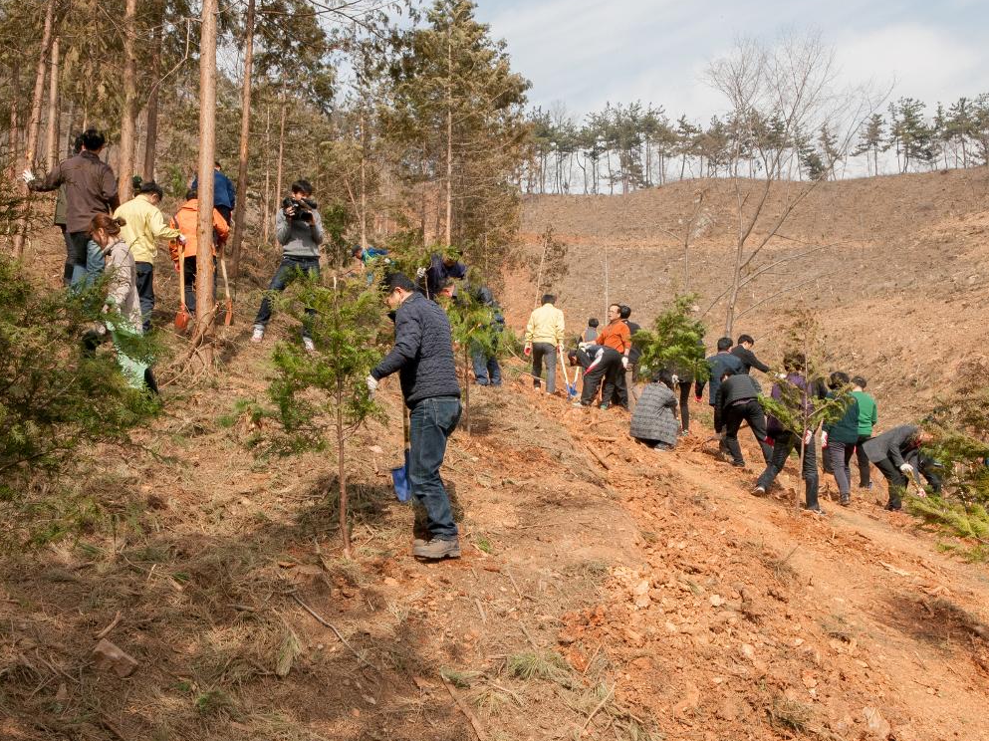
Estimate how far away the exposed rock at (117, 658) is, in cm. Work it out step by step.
Opposite edges: (93, 647), (132, 674)
Actual span ≈ 23.7 cm
Span in the image = sqrt((132 - 93)^2 + (674 - 647)^2) = 47 px
Focal length ≈ 780 px
Depth = focal length * actual span / span in the image = 780 * 23.7 / 47 = 393.3 cm
